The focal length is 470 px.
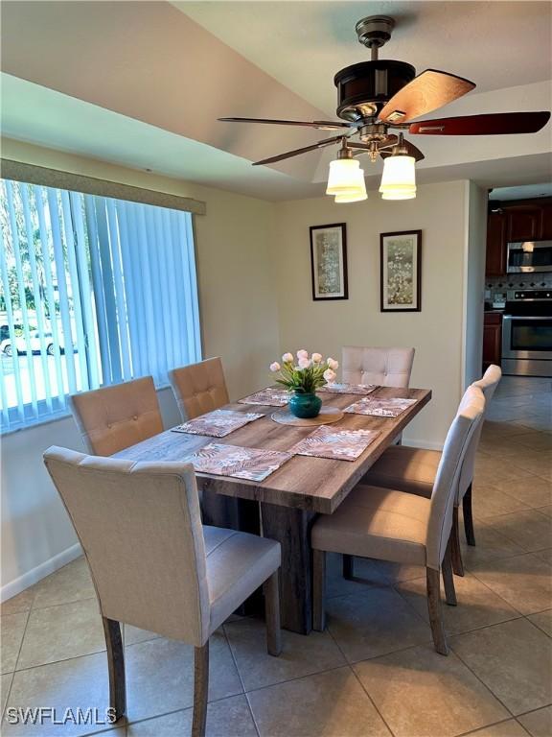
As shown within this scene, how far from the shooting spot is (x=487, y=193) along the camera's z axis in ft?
14.8

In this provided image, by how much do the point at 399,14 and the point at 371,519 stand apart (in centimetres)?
202

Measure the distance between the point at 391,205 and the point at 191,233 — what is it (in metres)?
1.71

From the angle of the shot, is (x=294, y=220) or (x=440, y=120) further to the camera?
(x=294, y=220)

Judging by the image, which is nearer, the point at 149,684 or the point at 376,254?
the point at 149,684

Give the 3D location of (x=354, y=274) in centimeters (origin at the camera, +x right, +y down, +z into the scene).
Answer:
(70, -84, 426)

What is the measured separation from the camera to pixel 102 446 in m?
2.21

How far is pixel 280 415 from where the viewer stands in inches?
100

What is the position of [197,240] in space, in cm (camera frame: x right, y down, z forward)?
(-59, -97, 359)

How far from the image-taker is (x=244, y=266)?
416 cm

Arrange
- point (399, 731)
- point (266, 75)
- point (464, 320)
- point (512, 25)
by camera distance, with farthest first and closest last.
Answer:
point (464, 320) → point (266, 75) → point (512, 25) → point (399, 731)

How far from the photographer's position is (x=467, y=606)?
6.95 ft

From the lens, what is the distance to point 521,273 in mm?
6645

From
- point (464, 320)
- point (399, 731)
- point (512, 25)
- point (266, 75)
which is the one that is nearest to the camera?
point (399, 731)

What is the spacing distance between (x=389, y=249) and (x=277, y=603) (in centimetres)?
309

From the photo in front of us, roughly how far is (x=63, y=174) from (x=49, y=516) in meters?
1.80

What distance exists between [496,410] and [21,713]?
4891 millimetres

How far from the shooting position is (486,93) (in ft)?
9.07

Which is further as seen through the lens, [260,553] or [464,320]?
[464,320]

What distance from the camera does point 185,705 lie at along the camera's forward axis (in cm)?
167

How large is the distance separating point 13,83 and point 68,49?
0.23 meters

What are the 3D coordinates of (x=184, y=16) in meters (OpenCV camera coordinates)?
(-0.36, -1.36, 1.84)

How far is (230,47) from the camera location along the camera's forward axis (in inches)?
82.4
